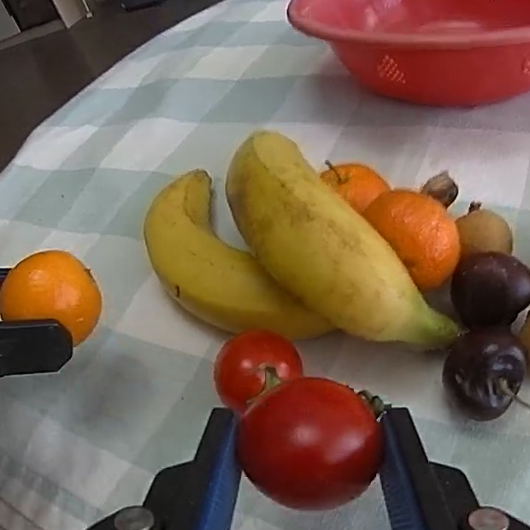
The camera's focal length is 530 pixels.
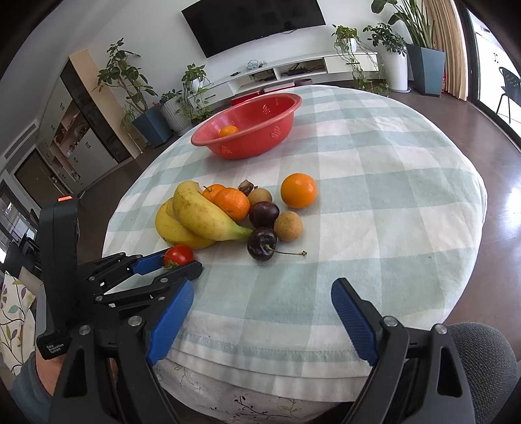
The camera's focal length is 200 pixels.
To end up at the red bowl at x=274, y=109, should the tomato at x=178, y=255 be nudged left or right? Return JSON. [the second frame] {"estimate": "right"}
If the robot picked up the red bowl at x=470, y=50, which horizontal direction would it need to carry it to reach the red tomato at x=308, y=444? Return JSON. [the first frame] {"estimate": "left"}
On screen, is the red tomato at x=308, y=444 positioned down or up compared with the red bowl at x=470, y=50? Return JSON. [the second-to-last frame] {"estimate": "down"}
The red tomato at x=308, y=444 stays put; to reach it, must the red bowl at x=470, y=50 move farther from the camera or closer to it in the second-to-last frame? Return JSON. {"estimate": "closer"}
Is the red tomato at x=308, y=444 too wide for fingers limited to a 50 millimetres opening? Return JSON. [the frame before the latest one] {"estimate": false}
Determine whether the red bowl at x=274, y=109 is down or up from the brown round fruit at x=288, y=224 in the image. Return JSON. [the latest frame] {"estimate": "up"}
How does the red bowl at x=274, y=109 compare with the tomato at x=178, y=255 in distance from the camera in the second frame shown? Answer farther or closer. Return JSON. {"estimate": "farther"}
